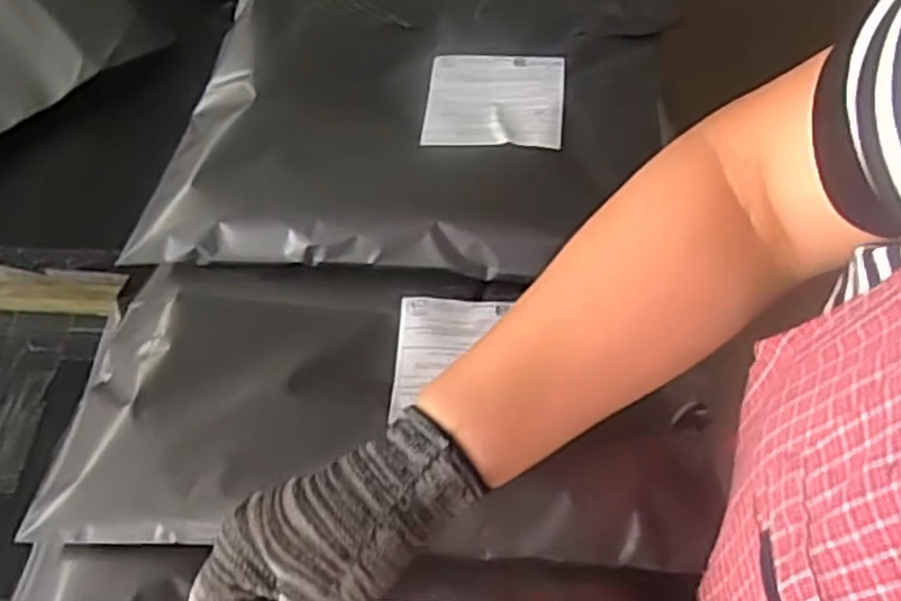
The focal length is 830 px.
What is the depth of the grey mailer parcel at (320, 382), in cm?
50.0
